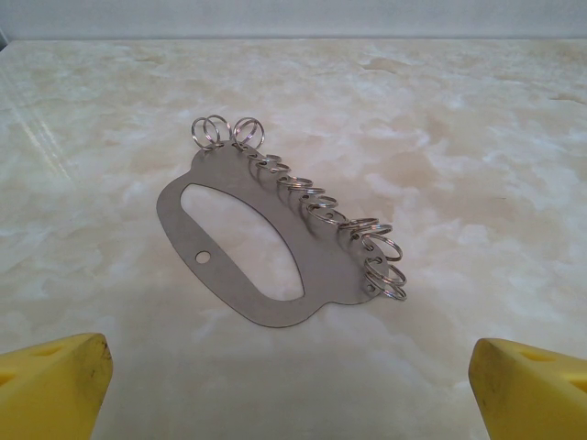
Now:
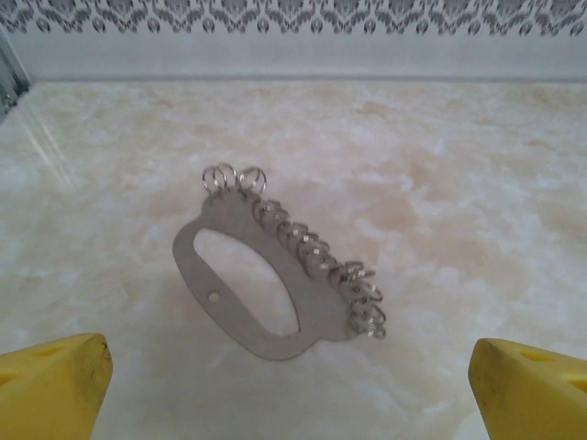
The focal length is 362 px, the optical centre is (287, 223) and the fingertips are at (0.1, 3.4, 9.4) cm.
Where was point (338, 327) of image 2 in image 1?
[349, 290]
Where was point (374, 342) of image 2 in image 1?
[392, 306]
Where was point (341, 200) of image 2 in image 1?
[349, 155]
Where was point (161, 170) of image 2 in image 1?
[147, 125]
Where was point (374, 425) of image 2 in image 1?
[396, 402]
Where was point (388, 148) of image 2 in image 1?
[400, 104]
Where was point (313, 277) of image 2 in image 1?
[318, 236]
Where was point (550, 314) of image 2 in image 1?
out of view
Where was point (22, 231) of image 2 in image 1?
out of view
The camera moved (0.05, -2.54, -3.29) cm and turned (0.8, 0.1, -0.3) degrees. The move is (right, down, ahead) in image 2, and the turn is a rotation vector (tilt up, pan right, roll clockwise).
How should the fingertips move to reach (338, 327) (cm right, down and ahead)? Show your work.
In image 1: (349, 290)
Lens distortion: small
With the camera's turn undone = (349, 290) rotated by (-0.8, -0.1, 0.3) degrees = (348, 296)
Parallax in y = 296 - 327 = -31 px
Pixels from centre = 296 - 223 = 73 px
Depth = (focal length * move down - pixels from centre * move ahead) / parallax = (362 * (-2.54) - 73 * (-3.29)) / (-31) = (-919.48 - (-240.17)) / (-31) = -679.31 / (-31) = 21.9 cm
Right of the camera = (x - centre x) * depth / focal length = (338 - 287) * 21.9 / 362 = 3.1 cm
Down from the camera = (y - centre y) * depth / focal length = (327 - 223) * 21.9 / 362 = 6.3 cm
Offset = (right, down, depth) - fingertips = (3.1, 6.3, 21.9) - (0.1, 3.4, 9.4) = (3.0, 2.9, 12.5) cm
If I closed now, would that point be between the fingertips? no
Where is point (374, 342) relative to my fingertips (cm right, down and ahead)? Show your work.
In image 1: (392, 306)
Lens distortion: small
With the camera's turn undone = (392, 306) rotated by (-0.8, -0.1, 0.3) degrees = (391, 312)
Parallax in y = 312 - 342 = -30 px
Pixels from centre = 312 - 223 = 89 px
Depth = (focal length * move down - pixels from centre * move ahead) / parallax = (362 * (-2.54) - 89 * (-3.29)) / (-30) = (-919.48 - (-292.81)) / (-30) = -626.67 / (-30) = 20.9 cm
Right of the camera = (x - centre x) * depth / focal length = (374 - 287) * 20.9 / 362 = 5.0 cm
Down from the camera = (y - centre y) * depth / focal length = (342 - 223) * 20.9 / 362 = 6.9 cm
Offset = (right, down, depth) - fingertips = (5.0, 6.9, 20.9) - (0.1, 3.4, 9.4) = (4.9, 3.5, 11.5) cm
If I closed now, would that point be between the fingertips? no
